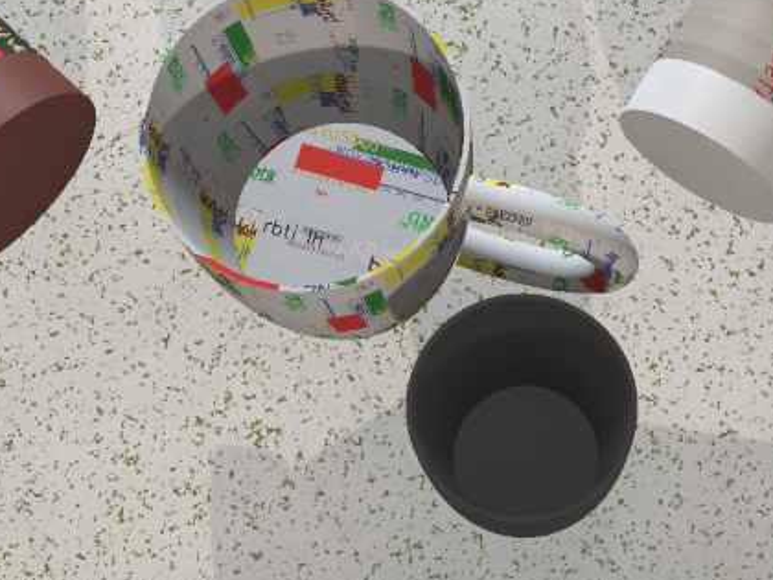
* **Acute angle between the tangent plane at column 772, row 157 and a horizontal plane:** 37°
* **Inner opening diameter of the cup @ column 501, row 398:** 5 cm
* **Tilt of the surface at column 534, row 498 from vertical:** 90°
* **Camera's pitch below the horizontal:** 76°
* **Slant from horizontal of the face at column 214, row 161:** 83°
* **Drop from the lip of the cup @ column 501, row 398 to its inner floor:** 7 cm
